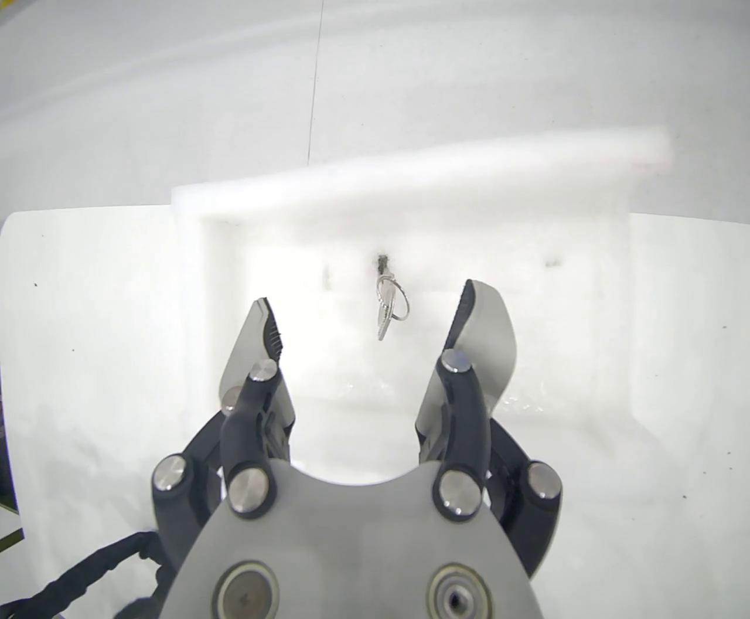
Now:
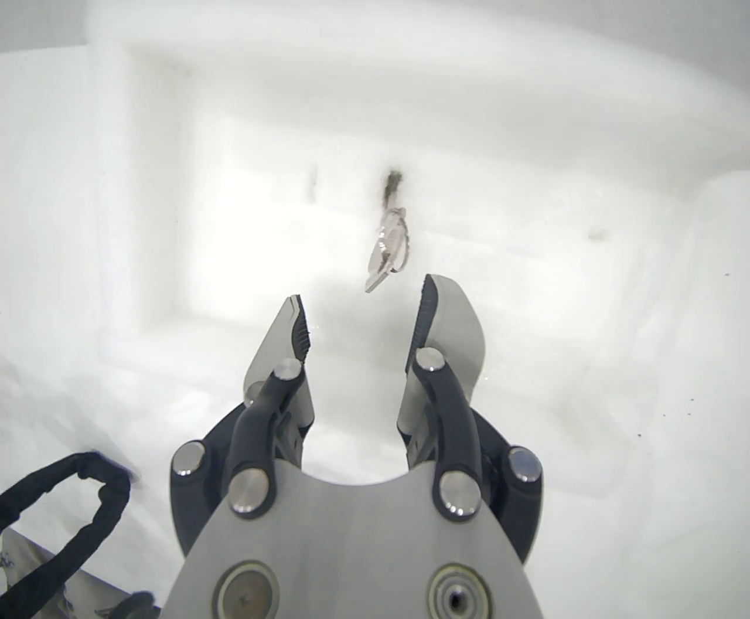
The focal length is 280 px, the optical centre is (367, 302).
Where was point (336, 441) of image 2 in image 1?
hidden
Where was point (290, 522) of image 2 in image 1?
on the gripper
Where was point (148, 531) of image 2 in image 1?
out of view
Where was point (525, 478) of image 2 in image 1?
on the gripper
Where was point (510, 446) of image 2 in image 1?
on the gripper
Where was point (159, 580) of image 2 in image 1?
out of view
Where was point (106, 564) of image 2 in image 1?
out of view
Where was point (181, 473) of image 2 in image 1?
on the gripper
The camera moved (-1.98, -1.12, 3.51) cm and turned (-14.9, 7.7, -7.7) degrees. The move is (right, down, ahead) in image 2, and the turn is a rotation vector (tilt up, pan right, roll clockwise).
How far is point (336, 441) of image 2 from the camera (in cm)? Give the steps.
In image 1: hidden, so can't triangulate
Depth by eye: about 19.1 cm
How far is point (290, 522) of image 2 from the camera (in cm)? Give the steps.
In image 1: it moves with the camera, so can't triangulate
Depth by eye: about 5.3 cm
